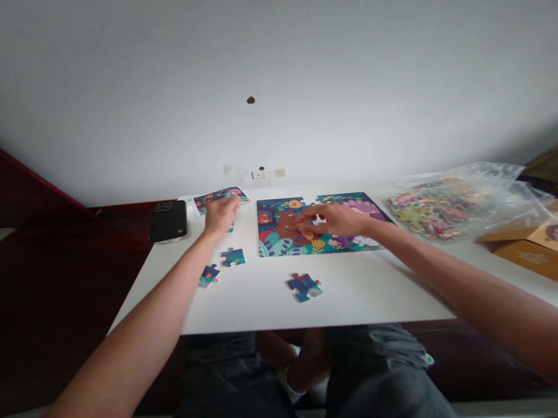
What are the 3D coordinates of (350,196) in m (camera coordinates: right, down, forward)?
(0.197, -0.045, 0.530)

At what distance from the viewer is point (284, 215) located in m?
0.470

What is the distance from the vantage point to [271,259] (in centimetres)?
36.4

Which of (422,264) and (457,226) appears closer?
(422,264)

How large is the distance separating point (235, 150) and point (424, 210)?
3.922 ft

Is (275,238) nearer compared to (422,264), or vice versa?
(422,264)

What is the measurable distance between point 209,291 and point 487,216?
21.46 inches

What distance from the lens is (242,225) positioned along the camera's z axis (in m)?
0.445

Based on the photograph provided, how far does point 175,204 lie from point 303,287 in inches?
16.10

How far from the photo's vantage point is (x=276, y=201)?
0.520 metres

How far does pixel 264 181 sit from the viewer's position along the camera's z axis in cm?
144.0

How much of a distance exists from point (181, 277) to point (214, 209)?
167 mm

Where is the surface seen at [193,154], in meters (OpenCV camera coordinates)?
(-0.671, -0.564, 1.340)

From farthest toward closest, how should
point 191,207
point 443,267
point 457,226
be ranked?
point 191,207
point 457,226
point 443,267

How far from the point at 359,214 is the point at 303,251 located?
14.2 centimetres

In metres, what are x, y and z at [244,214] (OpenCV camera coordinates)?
(-0.093, 0.019, 0.477)

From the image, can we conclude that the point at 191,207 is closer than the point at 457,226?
No

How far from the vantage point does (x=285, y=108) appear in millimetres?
1174

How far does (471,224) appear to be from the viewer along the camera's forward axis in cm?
39.2

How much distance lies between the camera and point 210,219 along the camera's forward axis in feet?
1.139

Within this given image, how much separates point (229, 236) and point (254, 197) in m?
1.139

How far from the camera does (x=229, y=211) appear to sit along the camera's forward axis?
356mm

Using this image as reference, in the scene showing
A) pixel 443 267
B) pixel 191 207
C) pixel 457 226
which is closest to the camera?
pixel 443 267
